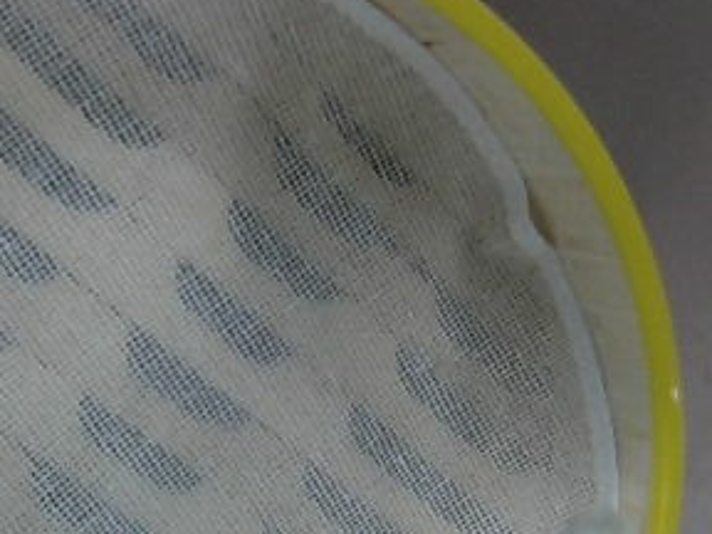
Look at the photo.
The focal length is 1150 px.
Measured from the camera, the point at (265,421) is 24 cm away.
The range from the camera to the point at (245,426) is 24 cm.
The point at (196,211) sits 22 cm from the camera.
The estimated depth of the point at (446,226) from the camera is 24 cm.
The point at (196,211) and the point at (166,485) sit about 6 cm from each other.
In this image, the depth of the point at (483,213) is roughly 24 cm.
